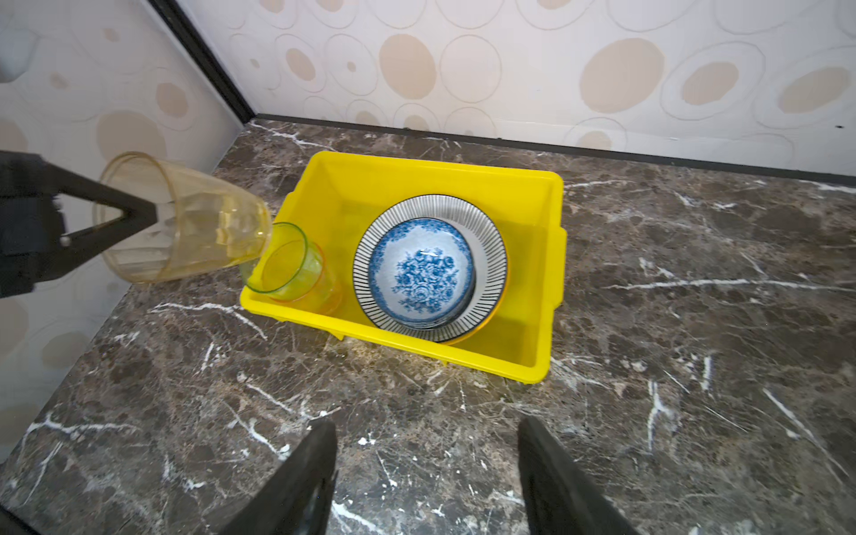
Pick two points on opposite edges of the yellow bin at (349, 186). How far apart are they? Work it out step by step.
Physical size ≈ 24.0 cm
Edge pixels: (391, 346), (435, 161)
Size in pixels = √((435 − 391)² + (346 − 161)²) = 190 px
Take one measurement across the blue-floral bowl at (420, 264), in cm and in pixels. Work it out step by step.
Physical size ≈ 11.9 cm
Edge pixels: (414, 219), (427, 328)
Size in pixels = √((427 − 414)² + (328 − 219)²) = 110 px
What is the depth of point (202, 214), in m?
0.208
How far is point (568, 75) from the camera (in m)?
0.460
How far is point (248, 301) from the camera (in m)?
0.366
